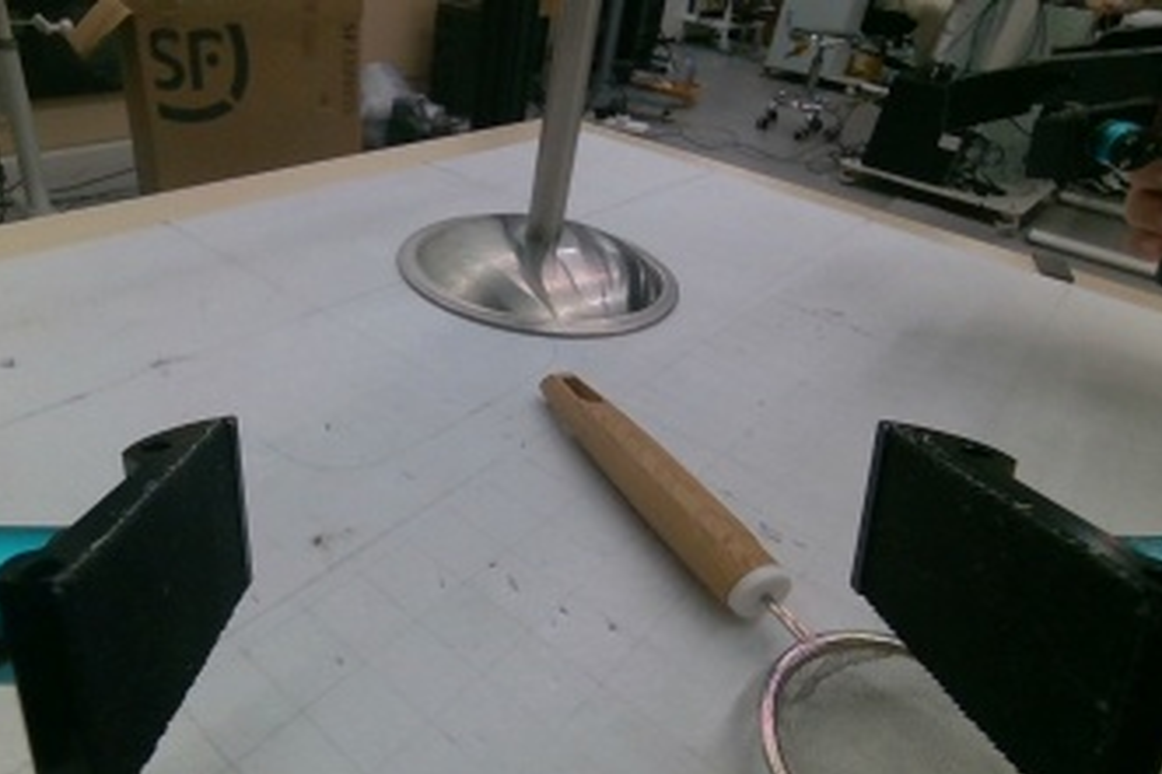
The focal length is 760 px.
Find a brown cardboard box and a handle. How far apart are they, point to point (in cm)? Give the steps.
Brown cardboard box: at (243, 64), depth ≈ 172.5 cm
Handle: at (705, 534), depth ≈ 22.0 cm
Gap in the image plane ≈ 103.5 cm
Depth gap = 172.5 - 22.0 = 150.5 cm
Distance = sqrt(gap in the image plane^2 + depth gap^2) = sqrt(103.5^2 + 150.5^2) = 182.7 cm
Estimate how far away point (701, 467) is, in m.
0.278
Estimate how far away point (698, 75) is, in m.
4.494
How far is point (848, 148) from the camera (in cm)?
342.7
